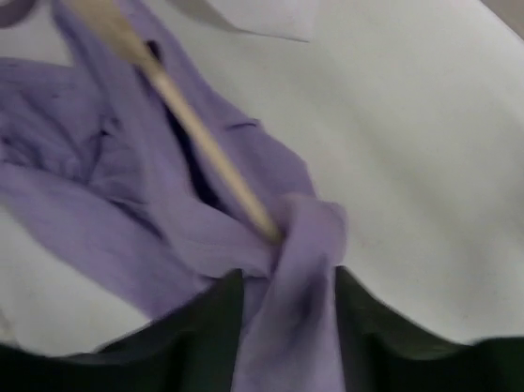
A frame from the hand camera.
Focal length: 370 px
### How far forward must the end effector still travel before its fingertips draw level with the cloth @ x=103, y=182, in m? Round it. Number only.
0.17

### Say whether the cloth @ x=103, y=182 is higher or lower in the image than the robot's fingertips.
higher

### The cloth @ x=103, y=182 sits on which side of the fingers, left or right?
left

